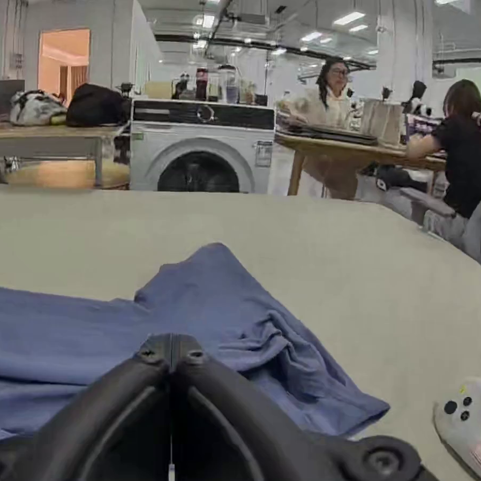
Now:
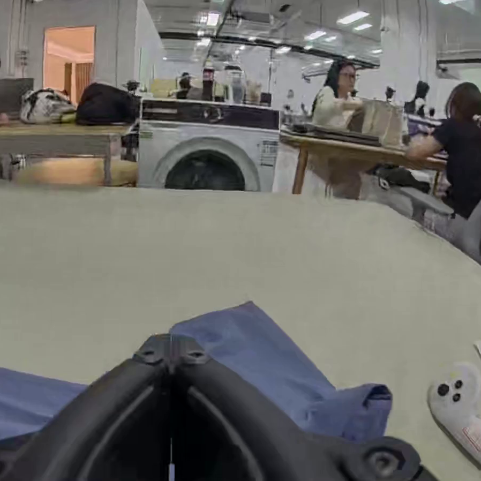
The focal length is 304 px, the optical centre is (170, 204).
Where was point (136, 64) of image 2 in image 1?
[131, 67]
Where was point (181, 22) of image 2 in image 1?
[177, 24]
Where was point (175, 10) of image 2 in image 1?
[171, 12]
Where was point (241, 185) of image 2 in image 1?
[236, 186]
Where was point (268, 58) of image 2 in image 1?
[264, 60]
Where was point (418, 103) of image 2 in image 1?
[415, 103]
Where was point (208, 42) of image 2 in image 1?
[203, 44]
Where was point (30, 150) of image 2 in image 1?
[21, 153]
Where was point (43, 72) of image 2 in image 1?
[38, 76]
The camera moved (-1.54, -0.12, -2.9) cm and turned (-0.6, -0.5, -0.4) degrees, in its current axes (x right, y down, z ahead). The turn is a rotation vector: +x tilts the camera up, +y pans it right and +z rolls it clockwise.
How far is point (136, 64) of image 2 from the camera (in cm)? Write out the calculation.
In image 1: (131, 67)
Lens distortion: too large to triangulate
Depth ~ 571.4 cm
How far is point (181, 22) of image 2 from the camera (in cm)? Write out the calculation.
In image 1: (177, 24)
Lens distortion: too large to triangulate
Depth ~ 697.5 cm
